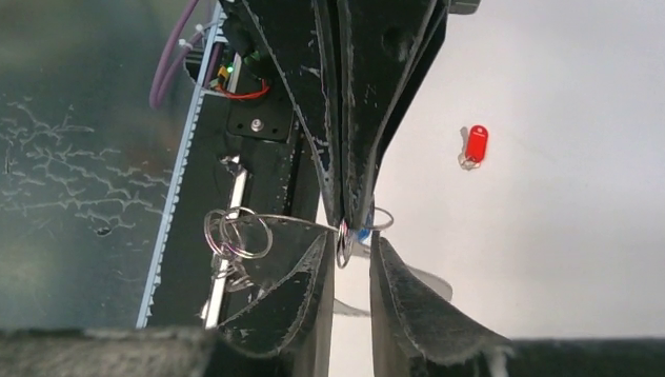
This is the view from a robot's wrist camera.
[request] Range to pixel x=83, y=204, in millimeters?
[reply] Measured from the camera, pixel x=83, y=204 is 502 millimeters away.
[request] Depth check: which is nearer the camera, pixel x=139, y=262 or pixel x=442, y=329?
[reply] Between pixel x=139, y=262 and pixel x=442, y=329, the one that comes first in depth is pixel x=442, y=329.
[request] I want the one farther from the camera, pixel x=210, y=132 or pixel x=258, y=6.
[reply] Seen from the camera, of pixel x=210, y=132 and pixel x=258, y=6 the further one is pixel x=210, y=132.
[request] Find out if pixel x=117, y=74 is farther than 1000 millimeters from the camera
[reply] nope
